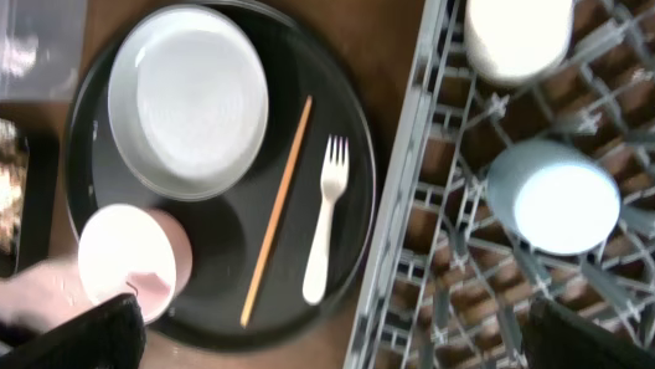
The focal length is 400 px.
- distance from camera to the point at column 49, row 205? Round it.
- 49cm
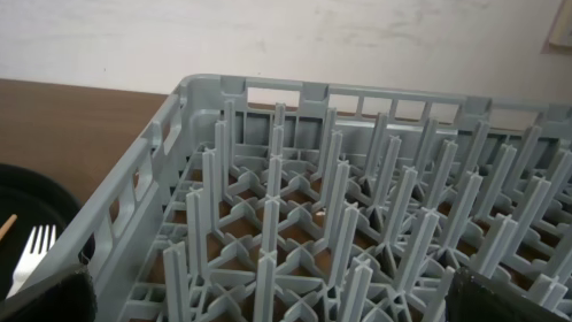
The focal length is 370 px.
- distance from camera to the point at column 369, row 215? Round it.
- 37cm
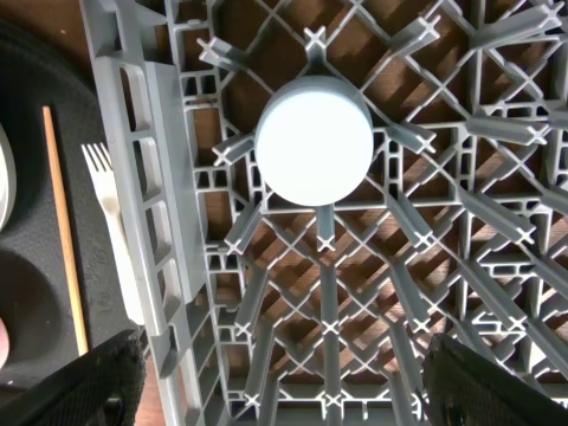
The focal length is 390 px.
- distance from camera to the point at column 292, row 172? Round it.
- 19cm
